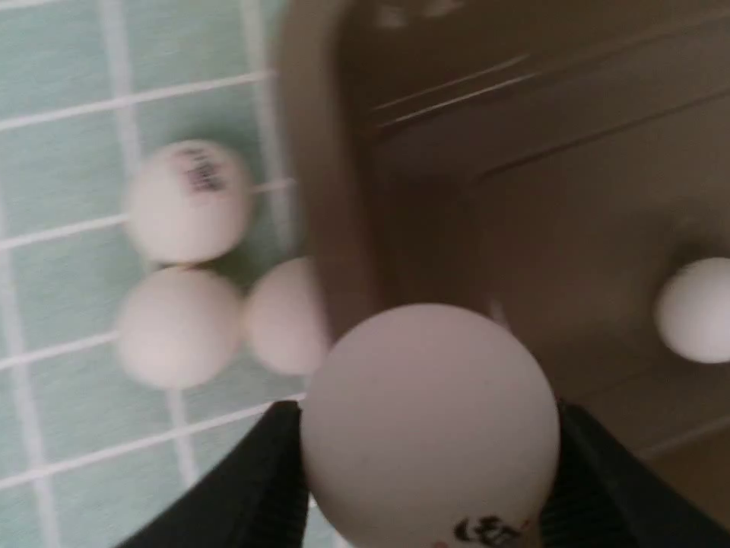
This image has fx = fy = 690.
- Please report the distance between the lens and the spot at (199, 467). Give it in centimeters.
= 24.9
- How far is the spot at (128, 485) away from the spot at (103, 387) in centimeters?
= 3.5
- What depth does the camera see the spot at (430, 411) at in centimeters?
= 9.7
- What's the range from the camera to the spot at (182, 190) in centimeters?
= 22.8
